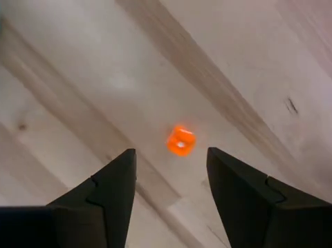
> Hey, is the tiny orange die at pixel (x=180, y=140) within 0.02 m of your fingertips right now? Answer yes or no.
no
